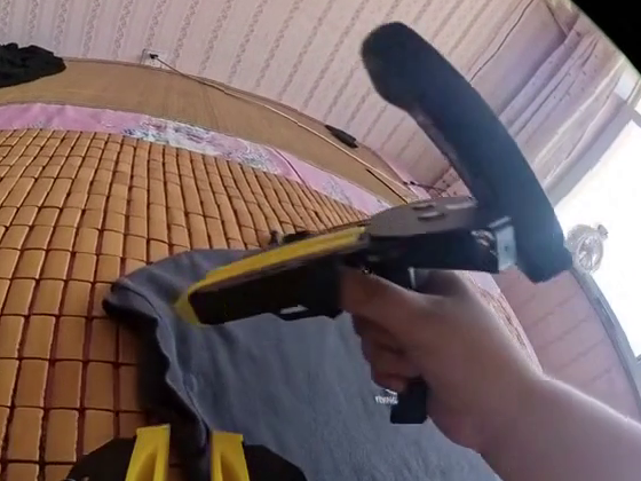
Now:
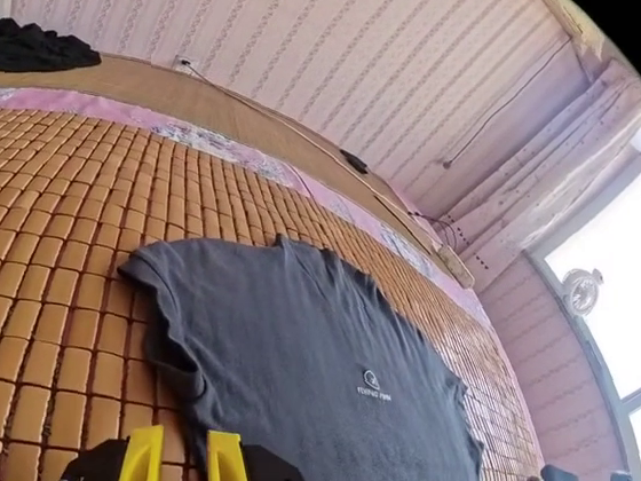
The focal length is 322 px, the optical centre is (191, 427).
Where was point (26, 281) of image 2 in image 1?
[0, 335]
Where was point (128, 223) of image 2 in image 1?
[105, 248]
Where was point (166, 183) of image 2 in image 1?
[144, 192]
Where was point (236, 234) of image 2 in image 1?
[226, 238]
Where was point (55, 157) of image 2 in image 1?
[21, 181]
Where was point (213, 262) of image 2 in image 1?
[205, 277]
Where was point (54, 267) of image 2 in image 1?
[28, 314]
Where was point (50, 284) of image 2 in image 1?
[26, 335]
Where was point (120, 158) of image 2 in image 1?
[92, 171]
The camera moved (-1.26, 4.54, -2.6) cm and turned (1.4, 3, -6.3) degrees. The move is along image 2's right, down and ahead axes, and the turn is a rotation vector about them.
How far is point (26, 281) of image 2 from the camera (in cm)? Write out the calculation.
Match in image 1: (0, 335)
Lens distortion: too large to triangulate
Estimated depth ≈ 25.5 cm
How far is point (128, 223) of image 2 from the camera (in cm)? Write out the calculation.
Match in image 1: (105, 248)
Lens distortion: too large to triangulate
Estimated depth ≈ 32.9 cm
